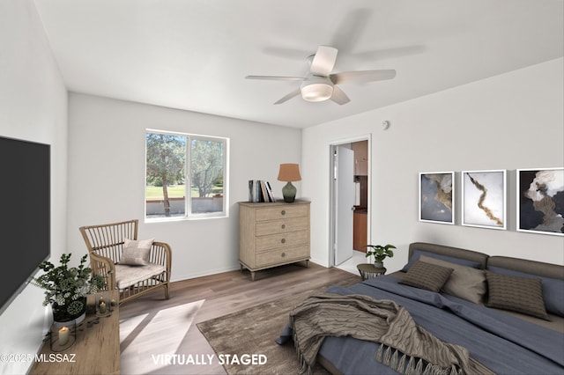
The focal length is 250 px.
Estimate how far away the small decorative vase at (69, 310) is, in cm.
152.4
